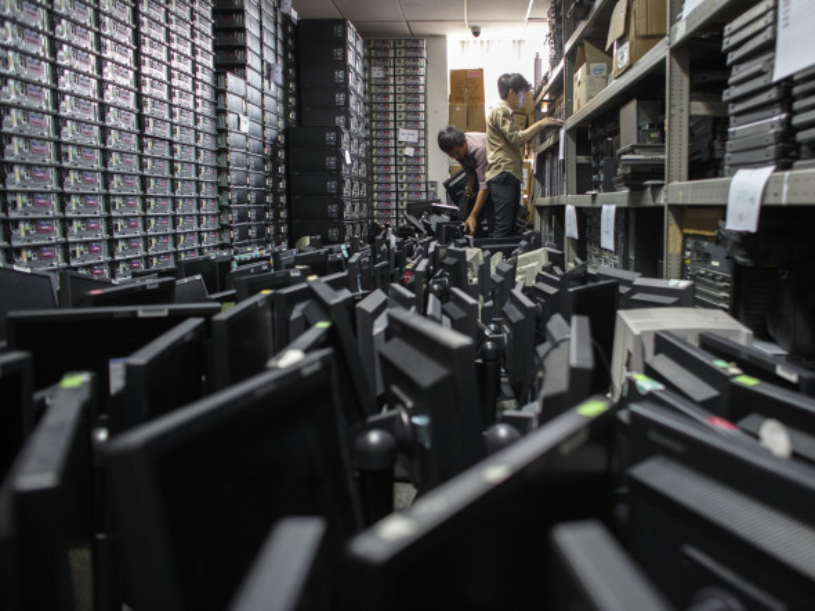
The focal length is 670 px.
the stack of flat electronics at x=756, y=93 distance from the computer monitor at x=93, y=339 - 1.57 m.
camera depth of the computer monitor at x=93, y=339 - 1.26 m.
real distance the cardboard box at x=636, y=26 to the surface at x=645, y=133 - 0.39 m.
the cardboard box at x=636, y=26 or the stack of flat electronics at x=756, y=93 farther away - The cardboard box.
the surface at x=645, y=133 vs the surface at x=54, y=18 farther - The surface at x=54, y=18.
